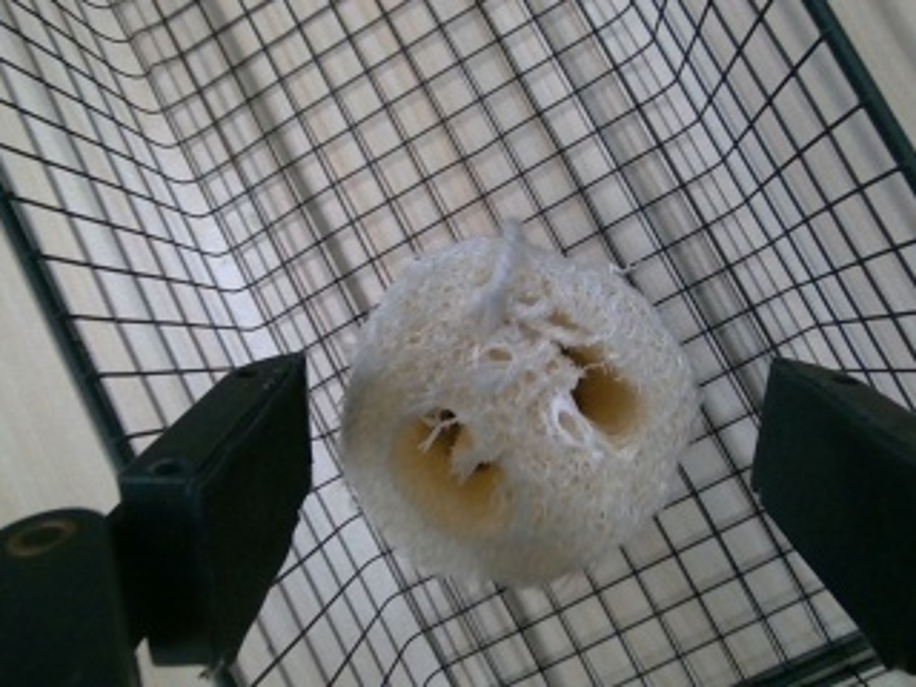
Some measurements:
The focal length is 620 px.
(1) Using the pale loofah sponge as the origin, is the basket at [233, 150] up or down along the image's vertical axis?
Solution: up
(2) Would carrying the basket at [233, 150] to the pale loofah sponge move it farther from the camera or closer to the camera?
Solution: closer
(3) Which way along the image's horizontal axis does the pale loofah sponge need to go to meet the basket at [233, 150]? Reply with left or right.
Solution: left
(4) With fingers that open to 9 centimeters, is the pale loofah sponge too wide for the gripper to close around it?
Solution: no
